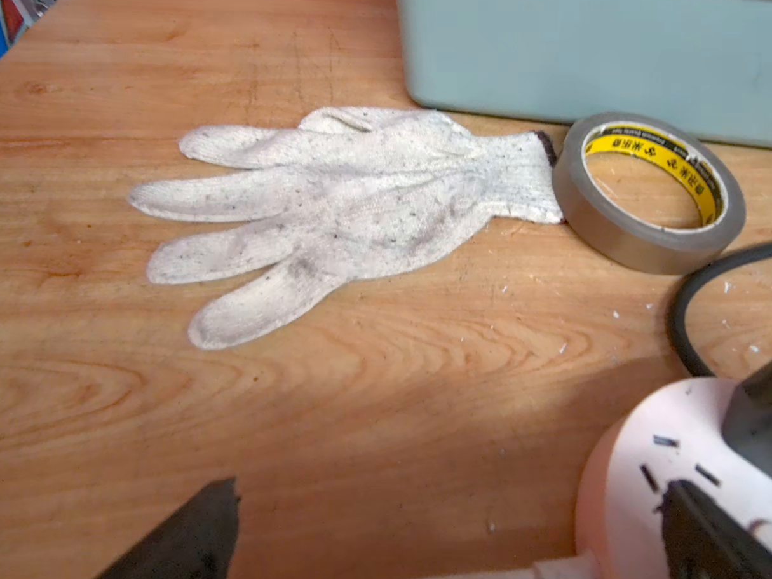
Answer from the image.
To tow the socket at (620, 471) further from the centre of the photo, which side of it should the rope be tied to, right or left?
right
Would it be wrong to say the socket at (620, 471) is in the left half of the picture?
yes
